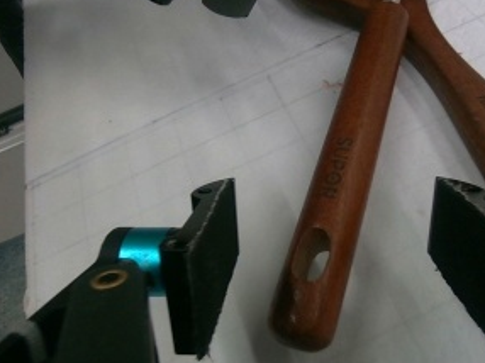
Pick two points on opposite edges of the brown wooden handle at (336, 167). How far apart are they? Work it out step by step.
True span: about 1.7 cm
Edges: (317, 162), (371, 176)
Span in the image = sqrt((371 - 317)^2 + (176 - 162)^2) = 56 px
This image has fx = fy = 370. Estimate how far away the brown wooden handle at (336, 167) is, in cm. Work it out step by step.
Depth = focal length * true span / span in the image = 370 * 1.7 / 56 = 11.2 cm
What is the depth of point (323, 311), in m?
0.093
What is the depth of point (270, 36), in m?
0.183
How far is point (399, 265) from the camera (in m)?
0.118
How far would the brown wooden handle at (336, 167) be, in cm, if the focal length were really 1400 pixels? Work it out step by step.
Depth = focal length * true span / span in the image = 1400 * 1.7 / 56 = 42.5 cm
